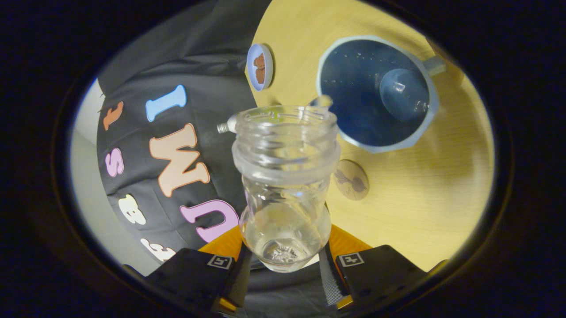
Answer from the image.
Is the point at x=380, y=194 or the point at x=172, y=212 the nearer one?
The point at x=380, y=194.
What is the Euclidean distance between the point at x=289, y=99 and the point at x=172, y=212?
85.2 centimetres.
Tell me the distance from the viewpoint to the point at x=353, y=186.
26.3 centimetres.
Give an estimate of the distance between the point at x=180, y=226 and the point at x=214, y=138.
61.3 centimetres.
what depth is the point at x=214, y=138 at
63.4 centimetres.
The point at x=289, y=99 closer than the point at x=187, y=183? Reply YES or NO.
YES.
Checking: how far is the point at x=180, y=226 from my camera right now?
58.9 centimetres.
